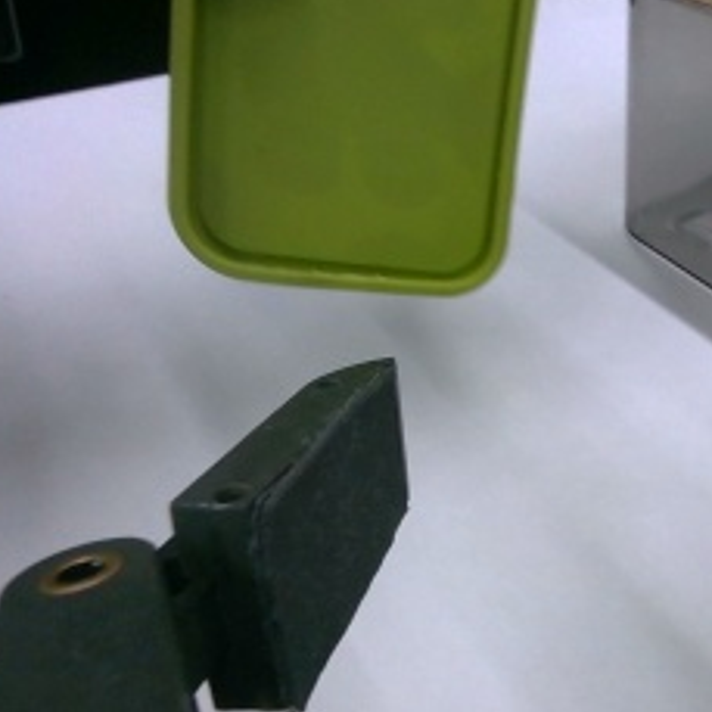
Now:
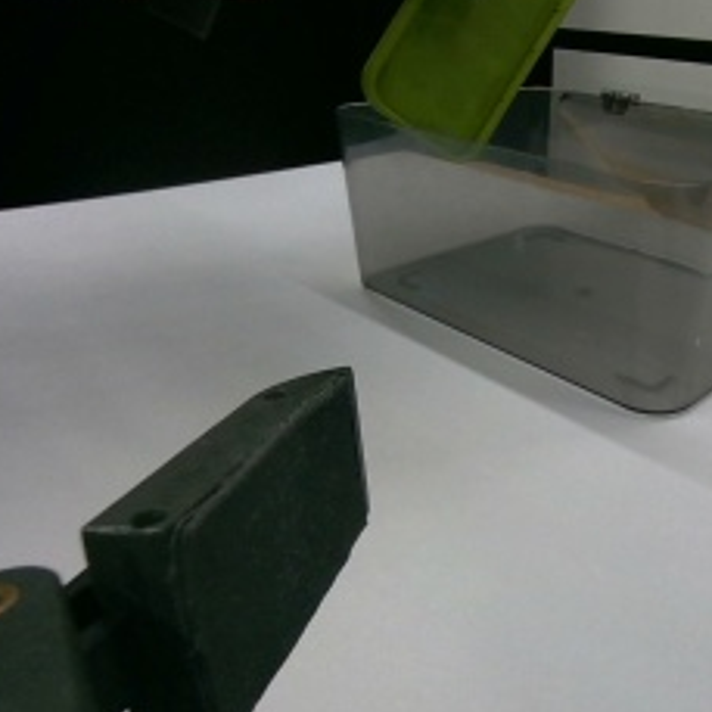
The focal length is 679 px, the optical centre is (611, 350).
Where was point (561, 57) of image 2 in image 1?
out of view
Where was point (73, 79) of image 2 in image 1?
out of view
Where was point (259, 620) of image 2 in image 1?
on the gripper
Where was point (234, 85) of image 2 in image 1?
out of view
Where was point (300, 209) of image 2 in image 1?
hidden
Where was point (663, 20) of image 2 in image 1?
out of view
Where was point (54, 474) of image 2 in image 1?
hidden
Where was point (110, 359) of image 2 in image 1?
[335, 361]
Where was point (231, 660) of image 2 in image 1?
on the gripper
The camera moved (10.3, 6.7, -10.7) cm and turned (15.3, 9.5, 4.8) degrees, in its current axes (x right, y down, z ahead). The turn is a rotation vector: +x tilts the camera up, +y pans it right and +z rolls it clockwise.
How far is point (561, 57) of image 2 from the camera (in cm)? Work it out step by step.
In image 1: out of view, so can't triangulate
Estimated depth ≈ 176.1 cm
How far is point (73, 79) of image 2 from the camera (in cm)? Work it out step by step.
In image 1: out of view, so can't triangulate
Estimated depth ≈ 76.2 cm
